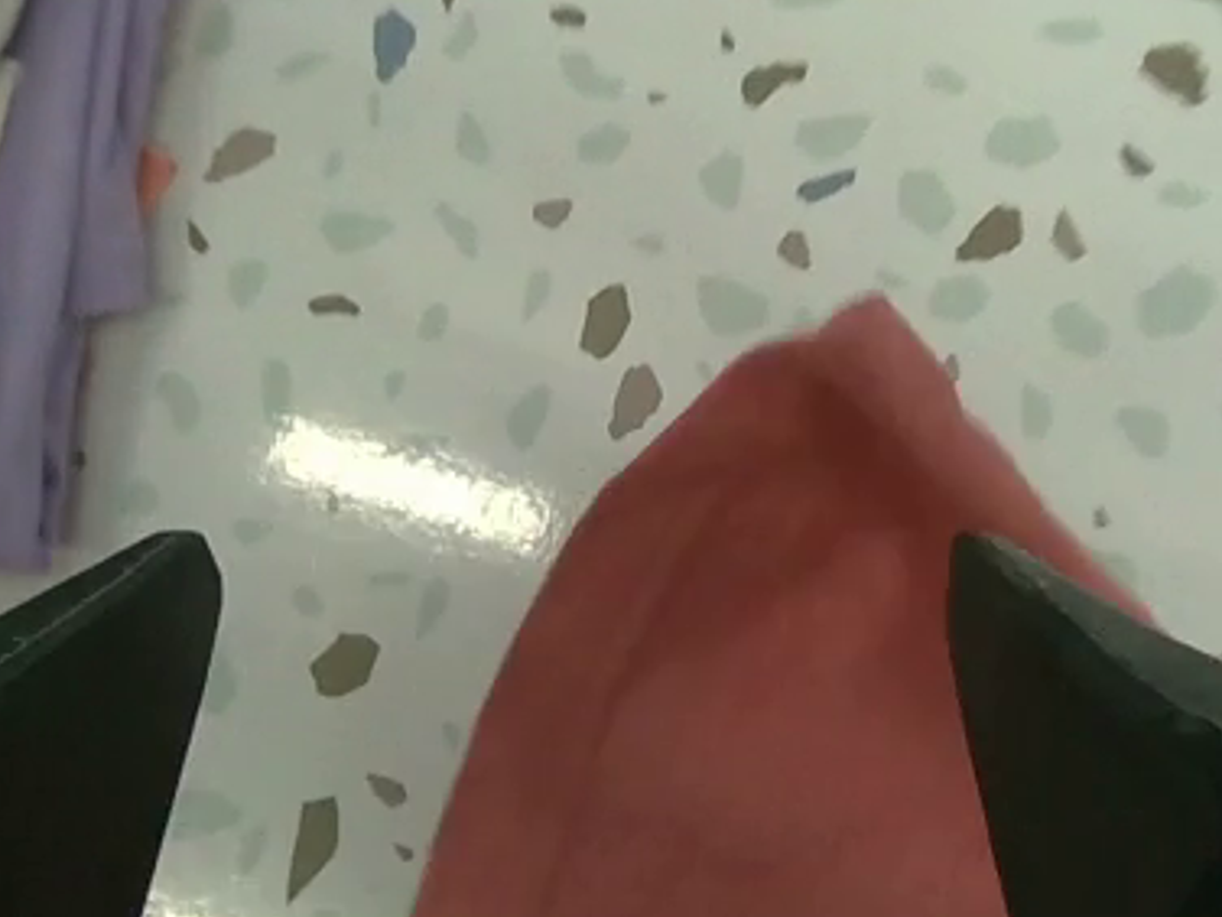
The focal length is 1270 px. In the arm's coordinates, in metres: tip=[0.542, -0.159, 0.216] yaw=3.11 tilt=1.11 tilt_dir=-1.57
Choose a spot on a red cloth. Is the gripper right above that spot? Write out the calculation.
Red cloth: pixel (713, 886)
Going straight down, the gripper lands at: (649, 632)
Gap right in the picture: about 0.015 m
Gap up in the picture: about -0.061 m
Picture right, in the arm's axes = (cos(yaw), sin(yaw)) = (cos(3.11), sin(3.11)) = (-1.000, 0.032)
Picture up, in the arm's axes = (-sin(yaw), cos(yaw)) = (-0.032, -1.000)
Move = gap right * picture right + gap up * picture up = 0.015 * (-1.000, 0.032) + (-0.061) * (-0.032, -1.000) = (-0.013, 0.061) m
Goal = tip + move = (0.542, -0.159) + (-0.013, 0.061) = (0.529, -0.098) m
Length of the move = sqrt((-0.013)^2 + 0.061^2) = 0.062 m
Lined up (within 0.02 m)? 0.062 >= 0.02, so no
